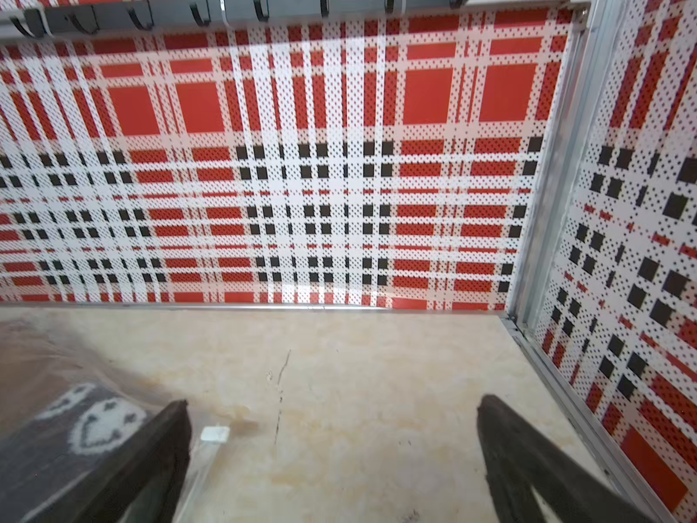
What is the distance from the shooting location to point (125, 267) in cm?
60.0

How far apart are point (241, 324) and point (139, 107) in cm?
39.2

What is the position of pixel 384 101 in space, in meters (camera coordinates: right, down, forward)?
(0.055, -0.240, 0.472)

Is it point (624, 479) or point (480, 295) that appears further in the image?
point (480, 295)

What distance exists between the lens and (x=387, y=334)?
516 mm

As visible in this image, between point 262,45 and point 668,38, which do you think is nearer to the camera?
point 668,38

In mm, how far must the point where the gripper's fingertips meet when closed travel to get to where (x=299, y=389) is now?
341

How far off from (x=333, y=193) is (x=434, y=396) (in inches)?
13.64

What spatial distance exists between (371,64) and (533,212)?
1.189ft

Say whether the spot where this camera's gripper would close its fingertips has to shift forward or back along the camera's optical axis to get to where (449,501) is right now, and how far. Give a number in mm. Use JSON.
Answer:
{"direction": "forward", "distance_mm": 200}

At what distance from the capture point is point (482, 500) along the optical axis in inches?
11.69

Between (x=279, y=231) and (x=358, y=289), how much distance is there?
19.6 cm

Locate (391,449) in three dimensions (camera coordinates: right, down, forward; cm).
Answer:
(4.7, 19.9, 33.9)

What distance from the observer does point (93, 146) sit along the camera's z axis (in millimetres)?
494

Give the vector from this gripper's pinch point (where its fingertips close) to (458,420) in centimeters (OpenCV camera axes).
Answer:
(13.9, 13.3, 27.6)

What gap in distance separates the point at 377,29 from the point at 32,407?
636mm

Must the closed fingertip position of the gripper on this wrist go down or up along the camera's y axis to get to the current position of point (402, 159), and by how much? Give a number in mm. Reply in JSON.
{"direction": "up", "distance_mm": 214}

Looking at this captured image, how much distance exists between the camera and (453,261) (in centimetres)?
57.8

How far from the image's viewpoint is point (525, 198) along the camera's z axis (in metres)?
0.527

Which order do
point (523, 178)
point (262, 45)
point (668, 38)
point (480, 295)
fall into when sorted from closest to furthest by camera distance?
point (668, 38), point (262, 45), point (523, 178), point (480, 295)

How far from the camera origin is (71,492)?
0.057 metres

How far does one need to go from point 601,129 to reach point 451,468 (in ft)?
1.522

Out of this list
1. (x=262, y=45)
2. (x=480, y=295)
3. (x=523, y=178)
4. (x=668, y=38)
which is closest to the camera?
(x=668, y=38)

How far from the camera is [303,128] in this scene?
0.490 m

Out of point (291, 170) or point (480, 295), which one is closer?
point (291, 170)

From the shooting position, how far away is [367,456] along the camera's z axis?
0.330 meters

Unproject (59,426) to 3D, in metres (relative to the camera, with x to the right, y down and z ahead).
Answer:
(-0.292, 0.155, 0.276)
